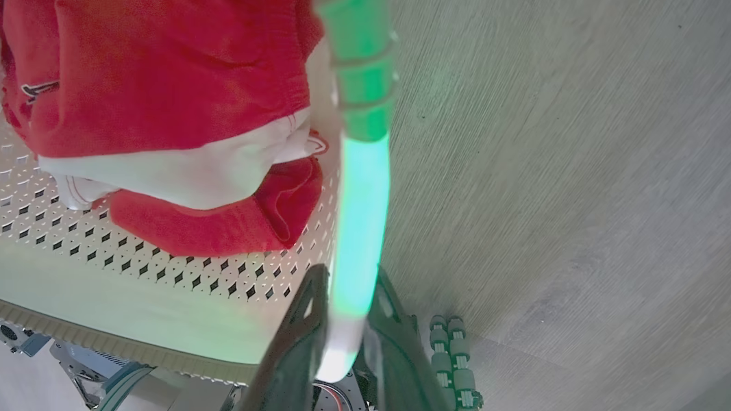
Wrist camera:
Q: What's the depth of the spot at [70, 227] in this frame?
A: About 200mm.
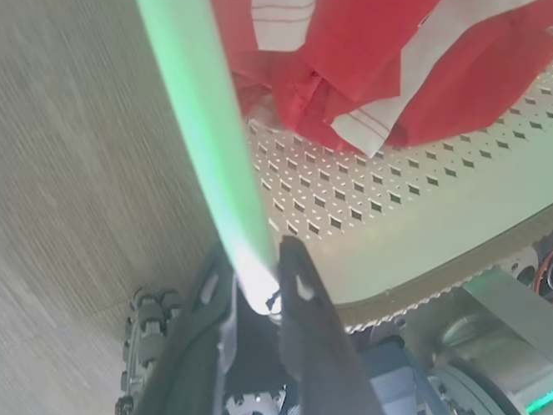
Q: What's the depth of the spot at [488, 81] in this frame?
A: About 226mm.
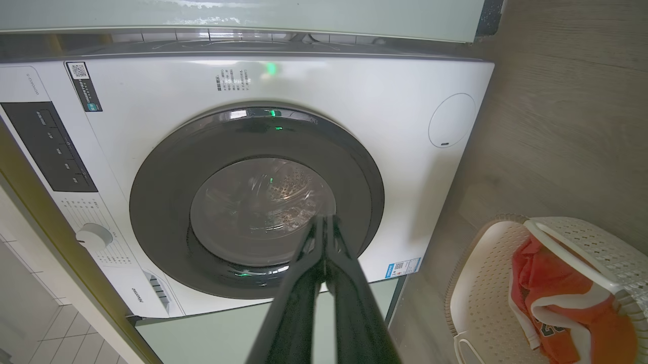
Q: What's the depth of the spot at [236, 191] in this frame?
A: About 499mm.
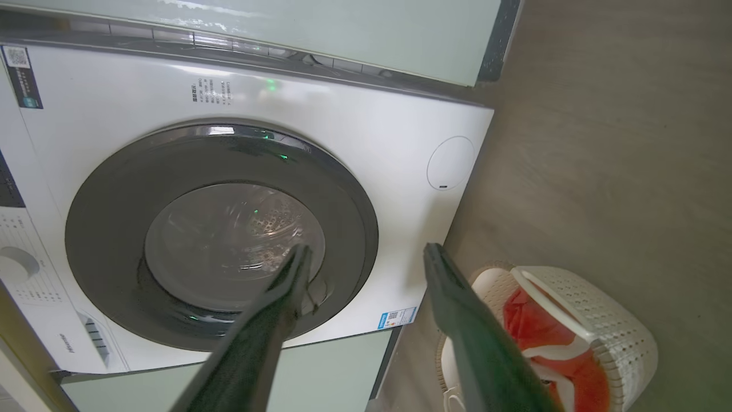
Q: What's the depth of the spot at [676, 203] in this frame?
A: About 331mm.
